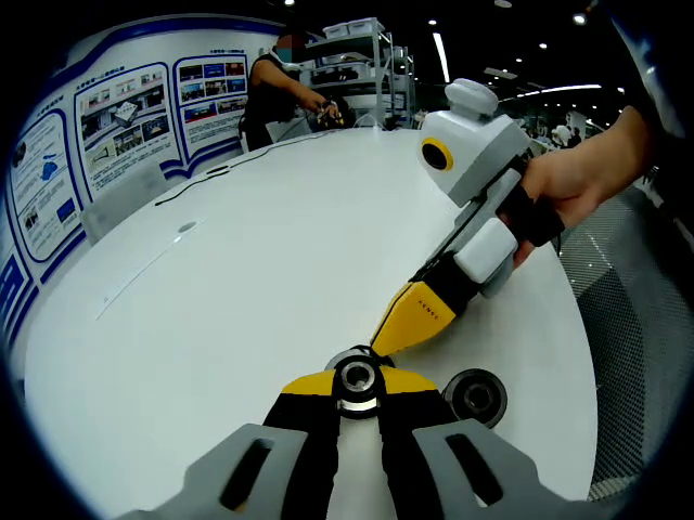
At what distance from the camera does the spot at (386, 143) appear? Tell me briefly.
The spot at (386, 143) is at a depth of 830 millimeters.

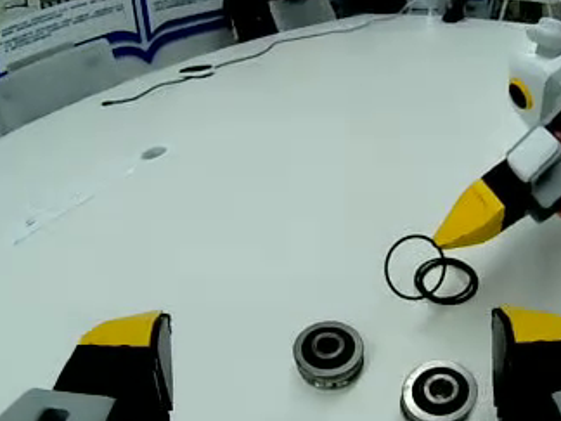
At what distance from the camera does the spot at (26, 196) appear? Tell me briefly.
The spot at (26, 196) is at a depth of 468 millimeters.

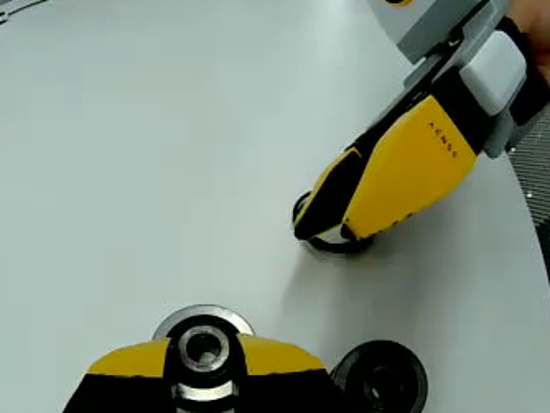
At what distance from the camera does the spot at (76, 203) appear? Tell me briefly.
The spot at (76, 203) is at a depth of 189 millimeters.

